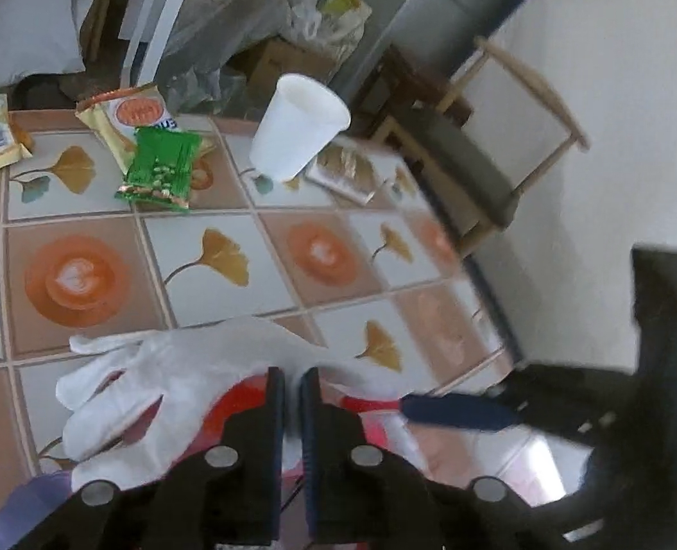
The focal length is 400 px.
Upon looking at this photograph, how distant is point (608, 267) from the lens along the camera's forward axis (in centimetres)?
115.5

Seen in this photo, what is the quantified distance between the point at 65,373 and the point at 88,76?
1251 millimetres

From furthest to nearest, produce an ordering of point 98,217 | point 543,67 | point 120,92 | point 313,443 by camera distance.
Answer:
1. point 543,67
2. point 120,92
3. point 98,217
4. point 313,443

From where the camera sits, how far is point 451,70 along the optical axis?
1621 mm

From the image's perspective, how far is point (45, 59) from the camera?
0.812 m

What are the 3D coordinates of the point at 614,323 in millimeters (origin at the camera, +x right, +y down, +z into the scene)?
(979, 156, 1132)

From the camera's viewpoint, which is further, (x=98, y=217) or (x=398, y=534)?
(x=98, y=217)

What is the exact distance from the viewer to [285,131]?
12.37 inches

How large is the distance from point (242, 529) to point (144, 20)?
4.392 feet

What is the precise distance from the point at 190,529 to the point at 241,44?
4.224ft

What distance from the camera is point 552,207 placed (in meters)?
1.307

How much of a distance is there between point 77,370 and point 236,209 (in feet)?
0.618

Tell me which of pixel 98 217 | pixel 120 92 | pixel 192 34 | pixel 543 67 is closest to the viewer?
pixel 98 217

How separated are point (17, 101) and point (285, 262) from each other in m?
1.083

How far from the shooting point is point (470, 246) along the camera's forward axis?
93.3 cm

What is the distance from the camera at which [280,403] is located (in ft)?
0.337

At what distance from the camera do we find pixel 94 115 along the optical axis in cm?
25.2

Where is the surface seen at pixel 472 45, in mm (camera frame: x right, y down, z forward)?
(651, -1051, 1528)

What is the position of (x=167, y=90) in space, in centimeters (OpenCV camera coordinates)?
(-45.0, -51.1, 91.7)

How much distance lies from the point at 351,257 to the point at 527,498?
29.1 cm

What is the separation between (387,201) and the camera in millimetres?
458

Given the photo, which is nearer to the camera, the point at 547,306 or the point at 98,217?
the point at 98,217

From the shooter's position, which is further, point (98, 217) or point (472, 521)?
point (98, 217)
